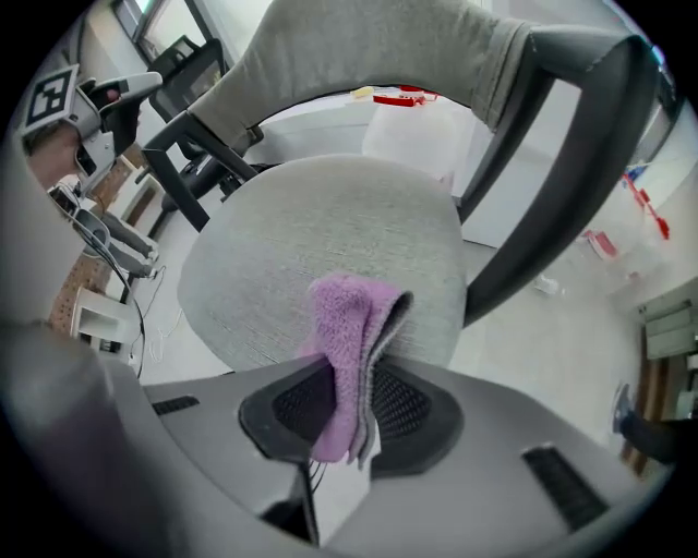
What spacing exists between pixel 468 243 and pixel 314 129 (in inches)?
38.31

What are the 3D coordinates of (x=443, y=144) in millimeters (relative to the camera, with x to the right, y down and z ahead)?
(266, -382, 371)

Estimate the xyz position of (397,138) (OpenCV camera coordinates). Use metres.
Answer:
(0.123, -0.373, 0.368)

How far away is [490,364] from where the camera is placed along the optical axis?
415 millimetres

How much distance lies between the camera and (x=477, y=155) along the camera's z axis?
1.020 feet

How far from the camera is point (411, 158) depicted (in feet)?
1.317

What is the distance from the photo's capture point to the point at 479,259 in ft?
1.897

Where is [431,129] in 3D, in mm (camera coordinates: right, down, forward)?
(215, -398, 336)

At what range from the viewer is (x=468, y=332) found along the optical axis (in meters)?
0.475

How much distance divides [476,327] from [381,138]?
672 mm

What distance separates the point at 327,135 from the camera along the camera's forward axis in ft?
2.394

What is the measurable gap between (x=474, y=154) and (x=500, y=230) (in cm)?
33.5

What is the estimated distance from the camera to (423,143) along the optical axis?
0.367 meters

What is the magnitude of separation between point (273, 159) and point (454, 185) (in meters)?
1.154

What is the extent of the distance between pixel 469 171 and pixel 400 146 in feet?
0.694

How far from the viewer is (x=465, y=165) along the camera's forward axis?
361 mm

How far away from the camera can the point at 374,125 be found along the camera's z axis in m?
0.375

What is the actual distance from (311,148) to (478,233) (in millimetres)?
992
